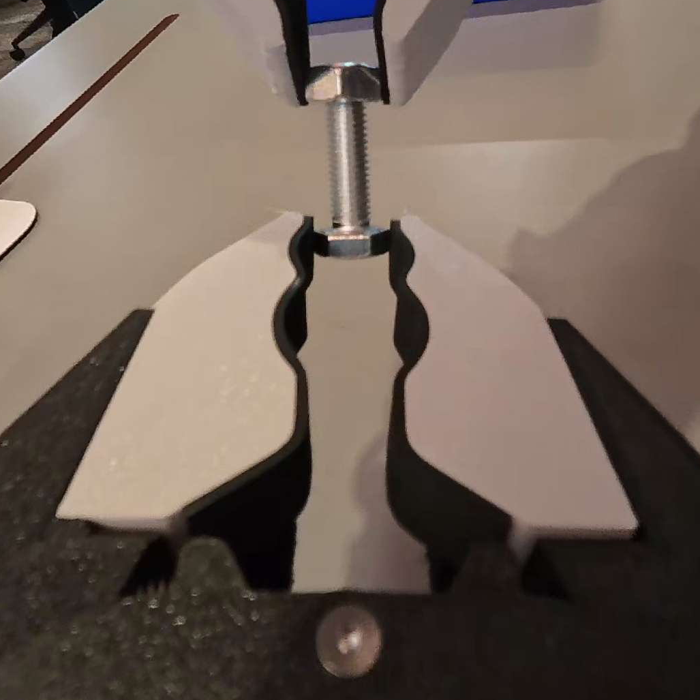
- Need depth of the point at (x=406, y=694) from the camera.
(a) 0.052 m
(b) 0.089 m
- a
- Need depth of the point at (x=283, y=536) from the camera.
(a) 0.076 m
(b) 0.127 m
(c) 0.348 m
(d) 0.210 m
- d
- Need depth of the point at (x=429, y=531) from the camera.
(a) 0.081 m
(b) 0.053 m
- a
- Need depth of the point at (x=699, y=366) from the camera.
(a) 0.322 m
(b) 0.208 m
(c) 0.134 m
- b
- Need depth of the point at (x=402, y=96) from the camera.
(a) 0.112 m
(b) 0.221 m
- a
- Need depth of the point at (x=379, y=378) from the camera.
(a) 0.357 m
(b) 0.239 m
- b
